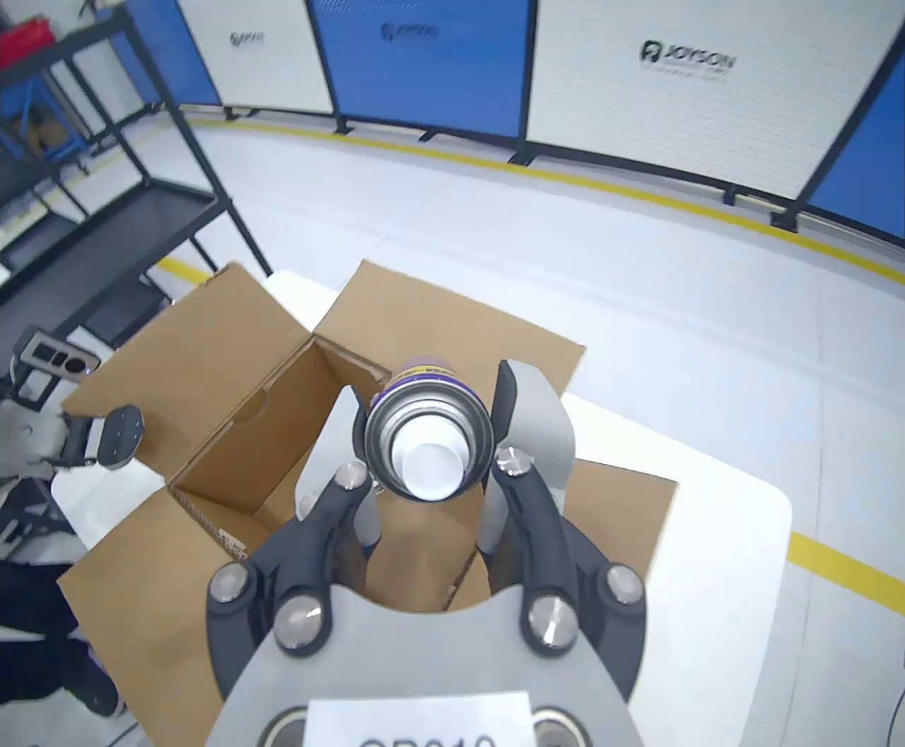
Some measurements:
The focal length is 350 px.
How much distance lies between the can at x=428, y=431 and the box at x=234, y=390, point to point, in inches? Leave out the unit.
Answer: 14.1
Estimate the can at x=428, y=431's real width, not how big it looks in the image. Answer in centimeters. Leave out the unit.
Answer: 3.8
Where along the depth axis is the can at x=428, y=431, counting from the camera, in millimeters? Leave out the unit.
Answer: 91
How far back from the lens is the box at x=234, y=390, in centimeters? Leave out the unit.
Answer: 37.2
